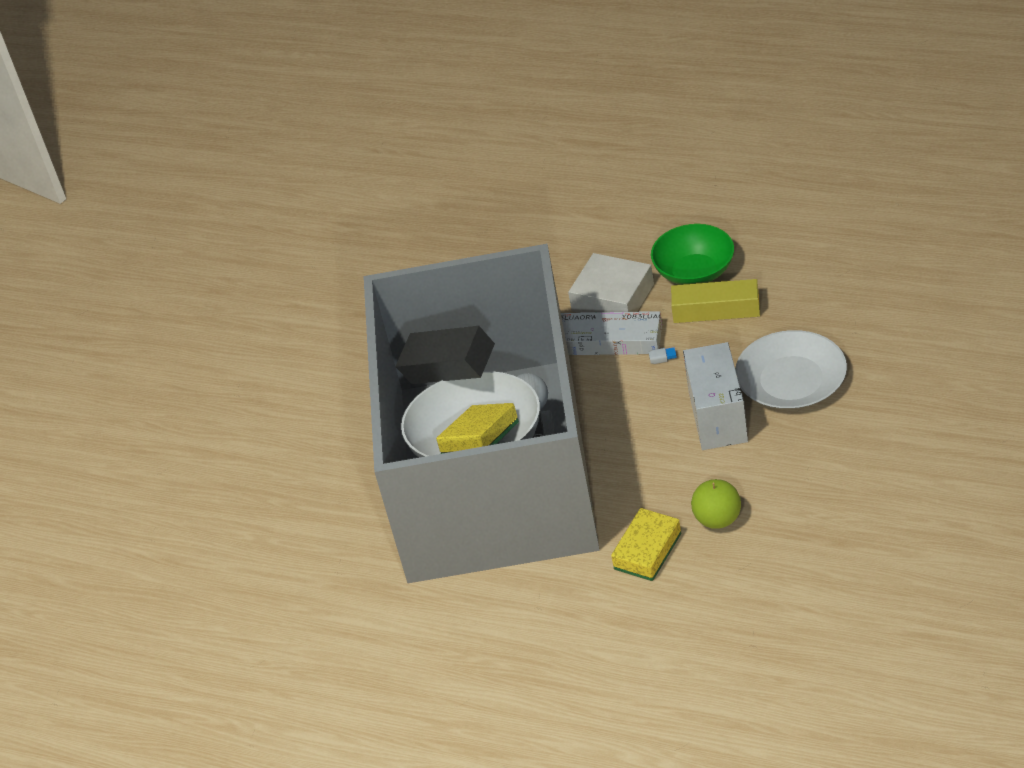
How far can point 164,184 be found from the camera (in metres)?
3.489

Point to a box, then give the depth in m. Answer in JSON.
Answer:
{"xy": [611, 285], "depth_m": 3.074}

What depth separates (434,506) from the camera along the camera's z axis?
267.8 centimetres

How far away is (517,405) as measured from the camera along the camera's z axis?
280.5 centimetres

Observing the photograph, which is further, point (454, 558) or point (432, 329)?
point (432, 329)

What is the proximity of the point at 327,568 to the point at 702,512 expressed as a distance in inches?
20.24

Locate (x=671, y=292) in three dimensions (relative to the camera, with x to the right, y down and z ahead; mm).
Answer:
(234, -134, 3050)

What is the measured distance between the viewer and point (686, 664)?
261.0 cm

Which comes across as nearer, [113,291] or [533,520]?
[533,520]

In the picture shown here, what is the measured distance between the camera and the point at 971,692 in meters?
2.513

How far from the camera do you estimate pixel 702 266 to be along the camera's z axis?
3128 mm

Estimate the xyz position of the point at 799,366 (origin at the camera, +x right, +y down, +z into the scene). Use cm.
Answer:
(40.7, -2.5, 294.6)

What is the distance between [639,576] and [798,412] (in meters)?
0.356

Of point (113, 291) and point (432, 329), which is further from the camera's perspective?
point (113, 291)

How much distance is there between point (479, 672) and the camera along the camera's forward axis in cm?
265.2

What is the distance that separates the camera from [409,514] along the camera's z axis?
2684 mm

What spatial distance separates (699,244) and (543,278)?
0.341m

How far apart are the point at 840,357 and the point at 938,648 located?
512 mm
